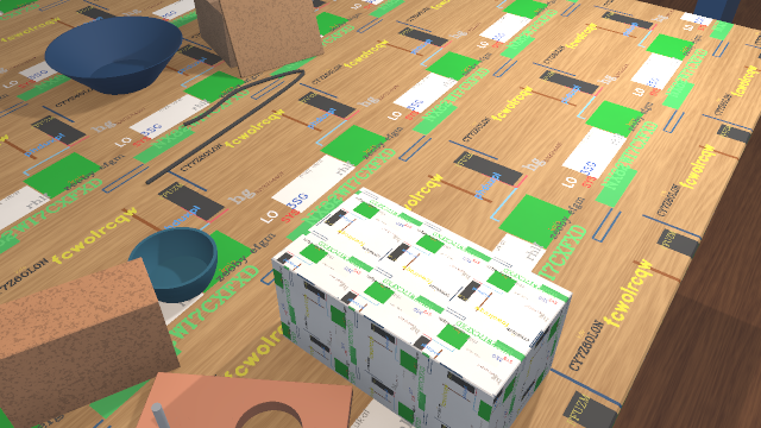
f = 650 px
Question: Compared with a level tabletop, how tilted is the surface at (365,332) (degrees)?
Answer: 90

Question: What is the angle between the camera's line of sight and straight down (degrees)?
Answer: 48

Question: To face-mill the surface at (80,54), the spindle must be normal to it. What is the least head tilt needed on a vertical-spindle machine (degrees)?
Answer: 49

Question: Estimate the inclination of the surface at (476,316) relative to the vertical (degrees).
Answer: 90

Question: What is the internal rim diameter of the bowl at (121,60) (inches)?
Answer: 6.4

